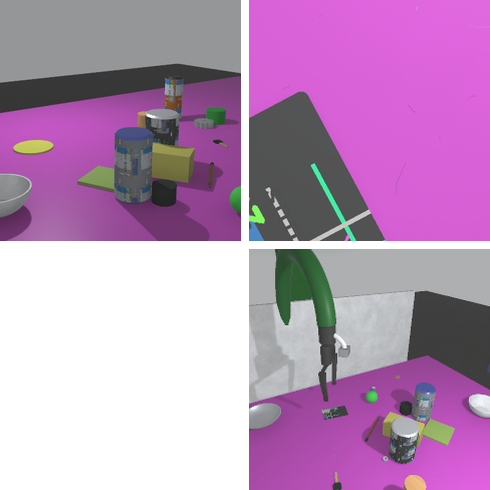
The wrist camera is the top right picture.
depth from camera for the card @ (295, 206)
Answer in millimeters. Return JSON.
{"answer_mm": 240}
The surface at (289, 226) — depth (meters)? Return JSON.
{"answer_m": 0.240}
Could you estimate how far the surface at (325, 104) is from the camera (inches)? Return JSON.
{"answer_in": 9.4}
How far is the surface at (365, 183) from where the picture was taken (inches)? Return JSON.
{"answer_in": 9.5}
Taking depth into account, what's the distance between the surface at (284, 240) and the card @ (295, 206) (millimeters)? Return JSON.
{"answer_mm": 15}
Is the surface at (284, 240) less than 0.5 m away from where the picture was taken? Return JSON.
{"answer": true}
